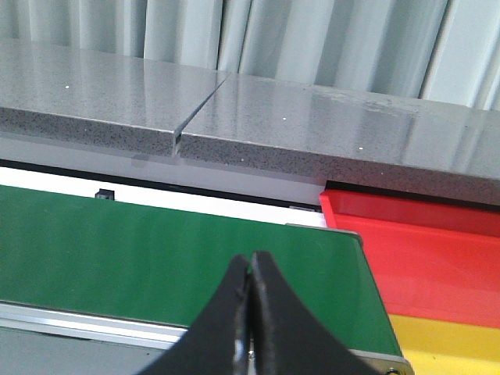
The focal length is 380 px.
The distance separating the green conveyor belt from the fingertips is nine inches.
